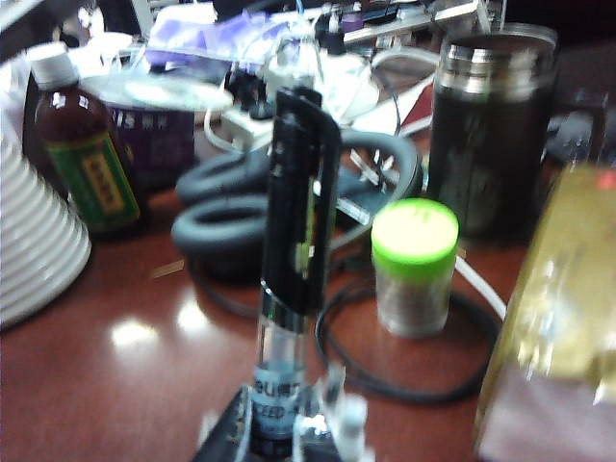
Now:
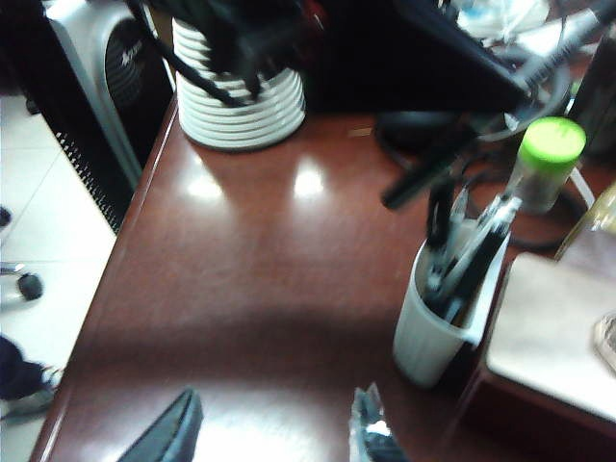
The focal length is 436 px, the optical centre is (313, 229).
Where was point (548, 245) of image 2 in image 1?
[458, 391]
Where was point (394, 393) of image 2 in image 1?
out of view
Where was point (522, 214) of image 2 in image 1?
[408, 342]
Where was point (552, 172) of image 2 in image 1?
[430, 276]
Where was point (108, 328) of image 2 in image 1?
out of view
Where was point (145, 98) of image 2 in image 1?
out of view
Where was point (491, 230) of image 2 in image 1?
out of view
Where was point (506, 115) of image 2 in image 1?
moved
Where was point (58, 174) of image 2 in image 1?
out of view
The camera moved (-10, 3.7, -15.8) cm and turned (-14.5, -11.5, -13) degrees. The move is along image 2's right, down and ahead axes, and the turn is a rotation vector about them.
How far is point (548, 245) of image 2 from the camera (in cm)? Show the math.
In image 1: (458, 391)
Lens distortion: small
With the camera's turn undone = (458, 391) rotated by (14.5, 11.5, 13) degrees = (519, 320)
Shift in y = 320 − 245 = 75 px
Pixels from centre = 320 − 229 = 91 px
Depth = (focal length × move down − pixels from centre × move ahead) / shift = (436 × 3.7 − 91 × (-15.8)) / 75 = (1613.2 − (-1437.8)) / 75 = 3051 / 75 = 40.7 cm
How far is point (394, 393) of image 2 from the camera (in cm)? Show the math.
In image 1: out of view, so can't triangulate
Estimated depth ≈ 33.5 cm
